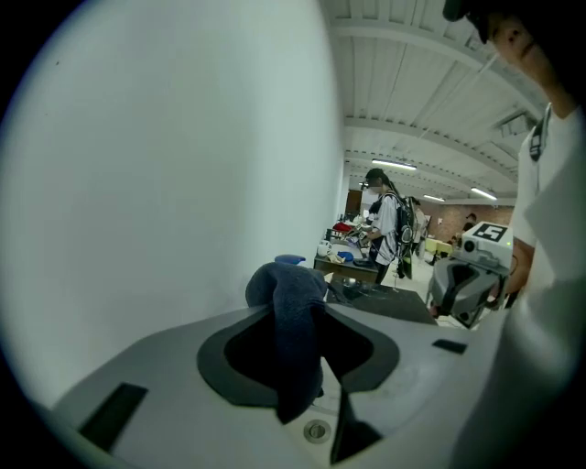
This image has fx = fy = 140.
Q: How far does the cloth at pixel (286, 301) sit from the point at (187, 315)?
A: 5.6 in
Q: Does the cloth at pixel (286, 301) sit beyond the 2 in mark from the camera?
A: yes
Q: Between the point at (275, 201) and the point at (215, 239), which is further from where the shot was taken?
A: the point at (275, 201)
Q: Say how far the point at (275, 201) is from the point at (359, 209).
A: 192.0 in
Q: Need depth of the point at (359, 209) from the camera.
A: 178.6 in
Q: What's the z-distance of the point at (244, 325) from the camera?
A: 2.6 in
